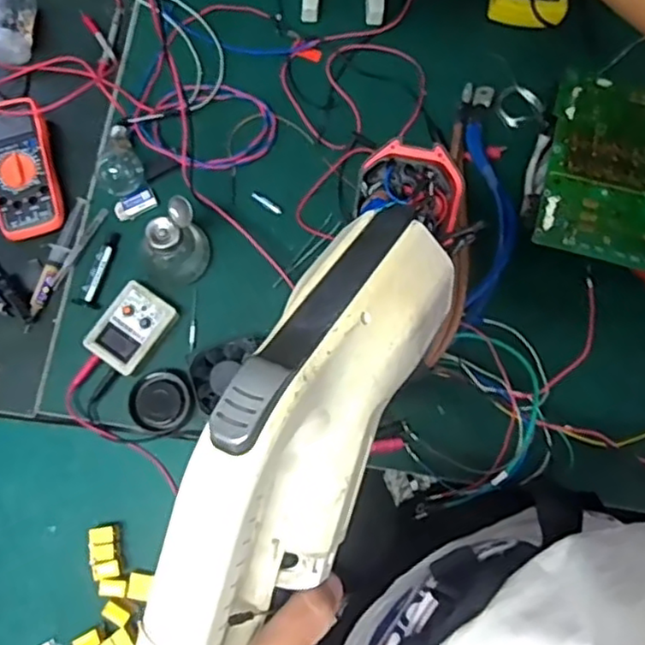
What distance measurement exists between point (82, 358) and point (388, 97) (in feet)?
1.69

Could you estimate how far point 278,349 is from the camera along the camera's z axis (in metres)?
0.28

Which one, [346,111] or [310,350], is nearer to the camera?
[310,350]

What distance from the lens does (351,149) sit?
82.3 cm

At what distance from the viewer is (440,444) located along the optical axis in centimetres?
75.8

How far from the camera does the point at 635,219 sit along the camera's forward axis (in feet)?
2.28

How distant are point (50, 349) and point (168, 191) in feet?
0.80

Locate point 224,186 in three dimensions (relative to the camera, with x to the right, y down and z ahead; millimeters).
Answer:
(-124, -174, 807)

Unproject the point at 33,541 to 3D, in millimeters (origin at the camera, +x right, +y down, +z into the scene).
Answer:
(-321, 243, 720)

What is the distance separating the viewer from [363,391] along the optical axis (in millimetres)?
307

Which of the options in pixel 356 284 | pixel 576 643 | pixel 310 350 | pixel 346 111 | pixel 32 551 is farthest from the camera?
pixel 346 111

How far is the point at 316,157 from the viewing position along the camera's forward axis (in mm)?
824

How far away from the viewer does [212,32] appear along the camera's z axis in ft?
2.77

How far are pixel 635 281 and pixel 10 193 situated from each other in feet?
2.50

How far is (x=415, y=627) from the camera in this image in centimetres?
43.8

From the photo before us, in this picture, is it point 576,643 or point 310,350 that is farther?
point 576,643

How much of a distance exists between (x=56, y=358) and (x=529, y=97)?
68.0cm

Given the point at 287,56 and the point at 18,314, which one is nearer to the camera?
the point at 18,314

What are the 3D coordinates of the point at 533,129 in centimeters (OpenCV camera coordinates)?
(27.3, -25.2, 84.7)

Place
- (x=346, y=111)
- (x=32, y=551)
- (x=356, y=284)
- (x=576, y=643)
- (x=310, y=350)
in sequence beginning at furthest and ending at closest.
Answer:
(x=346, y=111) > (x=32, y=551) > (x=576, y=643) > (x=356, y=284) > (x=310, y=350)

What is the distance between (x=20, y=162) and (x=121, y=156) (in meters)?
0.12

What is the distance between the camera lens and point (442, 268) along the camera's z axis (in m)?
0.35

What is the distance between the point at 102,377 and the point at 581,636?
55.9 cm
